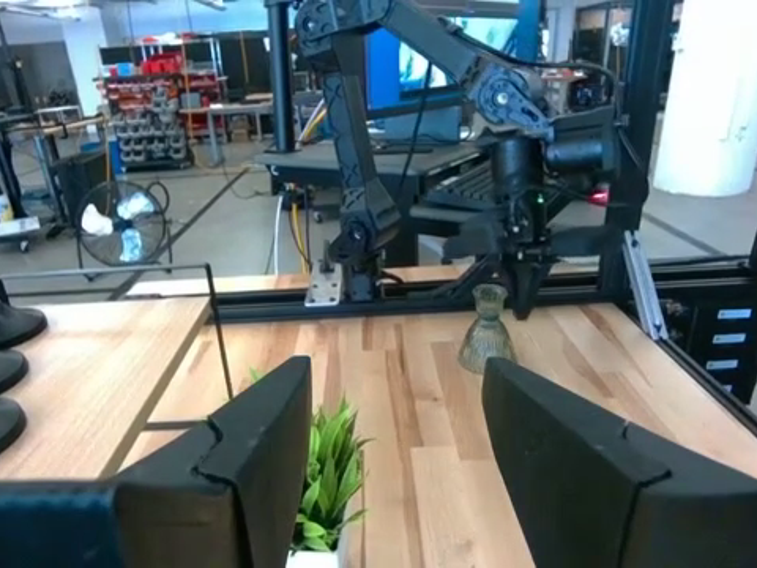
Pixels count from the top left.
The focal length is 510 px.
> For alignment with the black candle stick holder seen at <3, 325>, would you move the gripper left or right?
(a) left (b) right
(a)
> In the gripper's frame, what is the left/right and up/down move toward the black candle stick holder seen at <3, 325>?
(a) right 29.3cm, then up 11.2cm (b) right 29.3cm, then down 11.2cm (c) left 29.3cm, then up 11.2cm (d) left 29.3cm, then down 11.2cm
(d)
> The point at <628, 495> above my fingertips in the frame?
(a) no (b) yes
(a)
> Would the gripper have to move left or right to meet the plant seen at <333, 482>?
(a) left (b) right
(a)
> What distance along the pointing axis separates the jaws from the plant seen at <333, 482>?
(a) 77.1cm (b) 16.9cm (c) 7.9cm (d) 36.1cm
(b)
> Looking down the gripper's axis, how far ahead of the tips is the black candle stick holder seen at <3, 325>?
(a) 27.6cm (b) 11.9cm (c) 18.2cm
(a)
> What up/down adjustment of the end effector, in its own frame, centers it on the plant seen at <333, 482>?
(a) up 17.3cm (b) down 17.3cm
(b)
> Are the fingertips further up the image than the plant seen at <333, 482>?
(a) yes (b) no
(a)
